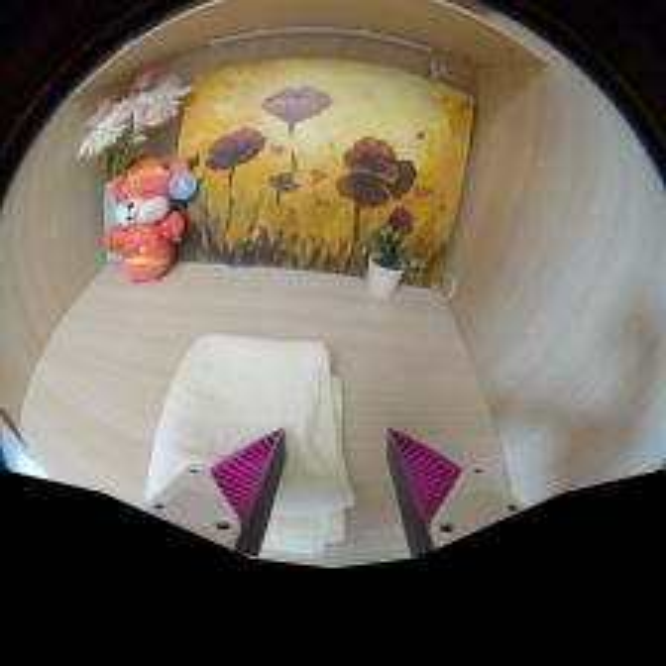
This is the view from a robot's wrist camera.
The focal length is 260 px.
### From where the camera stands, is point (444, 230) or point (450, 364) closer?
Point (450, 364)

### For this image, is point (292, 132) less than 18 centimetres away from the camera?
No

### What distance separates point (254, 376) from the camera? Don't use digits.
Twenty-three centimetres

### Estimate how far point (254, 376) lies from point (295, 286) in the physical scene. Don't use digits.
Twenty-one centimetres

